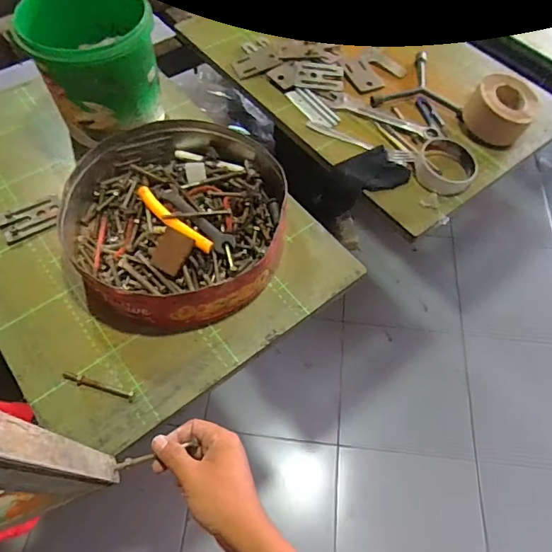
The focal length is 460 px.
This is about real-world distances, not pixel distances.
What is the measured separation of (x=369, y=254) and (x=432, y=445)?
26.29 inches

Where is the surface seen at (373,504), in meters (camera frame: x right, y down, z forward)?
(0.298, 0.699, 1.422)

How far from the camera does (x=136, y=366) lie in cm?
51.4

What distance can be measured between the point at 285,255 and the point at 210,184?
139 mm

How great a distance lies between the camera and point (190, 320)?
0.519 metres

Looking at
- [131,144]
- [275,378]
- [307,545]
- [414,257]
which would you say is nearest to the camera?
[131,144]

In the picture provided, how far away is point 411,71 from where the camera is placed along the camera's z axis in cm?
77.3

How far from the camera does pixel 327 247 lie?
596 millimetres

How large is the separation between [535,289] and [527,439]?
1.721 ft

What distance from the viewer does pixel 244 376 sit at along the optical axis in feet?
4.642

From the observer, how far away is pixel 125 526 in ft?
4.008

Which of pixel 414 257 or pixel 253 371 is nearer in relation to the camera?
pixel 253 371

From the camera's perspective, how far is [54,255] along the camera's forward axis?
1.894 ft

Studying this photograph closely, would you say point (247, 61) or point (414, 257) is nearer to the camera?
point (247, 61)

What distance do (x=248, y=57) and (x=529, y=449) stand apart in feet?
5.088

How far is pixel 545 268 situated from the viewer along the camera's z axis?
5.385ft

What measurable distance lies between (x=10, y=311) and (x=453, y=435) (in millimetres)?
1257

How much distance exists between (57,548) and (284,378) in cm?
74.0

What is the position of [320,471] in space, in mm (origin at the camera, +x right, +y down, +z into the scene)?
(126, 556, 1321)

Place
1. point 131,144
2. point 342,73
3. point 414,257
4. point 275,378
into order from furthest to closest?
point 414,257 > point 275,378 > point 342,73 > point 131,144

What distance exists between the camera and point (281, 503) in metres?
1.319

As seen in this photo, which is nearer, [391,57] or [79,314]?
[79,314]

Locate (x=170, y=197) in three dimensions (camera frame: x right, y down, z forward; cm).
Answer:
(-13.2, -9.8, 58.5)
